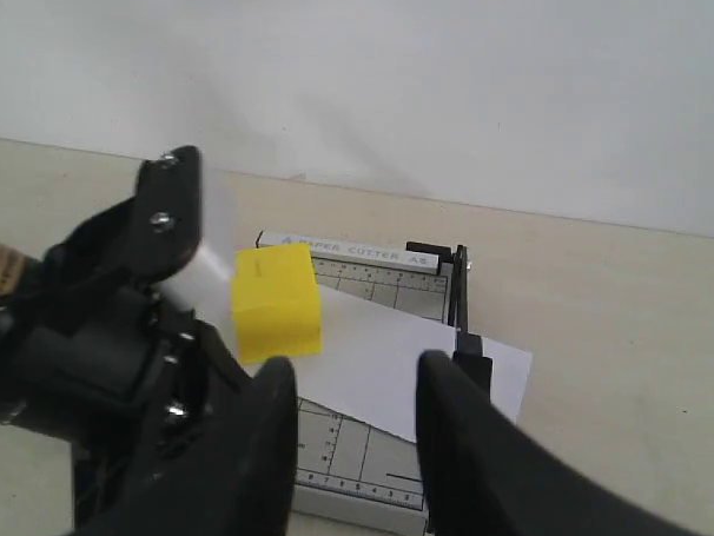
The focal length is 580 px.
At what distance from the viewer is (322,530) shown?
15.13 inches

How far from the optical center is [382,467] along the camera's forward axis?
1.231ft

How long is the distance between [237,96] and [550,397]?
0.424 meters

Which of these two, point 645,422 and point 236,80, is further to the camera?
point 236,80

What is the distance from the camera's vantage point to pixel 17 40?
63.1 centimetres

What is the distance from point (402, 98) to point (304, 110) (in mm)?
107

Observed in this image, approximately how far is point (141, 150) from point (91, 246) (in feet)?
1.698

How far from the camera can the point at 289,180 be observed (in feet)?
2.206

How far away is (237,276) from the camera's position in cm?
41.7

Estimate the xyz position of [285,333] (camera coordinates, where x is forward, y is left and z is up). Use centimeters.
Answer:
(41.8, 5.1, -4.7)

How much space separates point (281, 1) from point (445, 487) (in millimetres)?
515

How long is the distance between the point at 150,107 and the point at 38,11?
142 millimetres

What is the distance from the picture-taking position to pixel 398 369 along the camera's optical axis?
1.410 ft

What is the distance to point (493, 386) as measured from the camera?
18.16 inches

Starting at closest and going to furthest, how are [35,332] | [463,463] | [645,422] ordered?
[463,463] → [35,332] → [645,422]

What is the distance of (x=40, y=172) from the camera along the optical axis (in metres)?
0.691

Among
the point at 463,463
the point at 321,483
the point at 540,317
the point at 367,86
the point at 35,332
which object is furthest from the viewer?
the point at 367,86

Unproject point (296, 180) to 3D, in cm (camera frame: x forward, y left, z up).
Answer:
(67.2, 7.1, 10.2)

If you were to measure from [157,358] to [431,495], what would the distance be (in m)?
0.142

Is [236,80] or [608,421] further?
[236,80]

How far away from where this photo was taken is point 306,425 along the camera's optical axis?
0.397m

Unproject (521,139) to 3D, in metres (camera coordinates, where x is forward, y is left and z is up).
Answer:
(0.563, -0.160, 0.125)
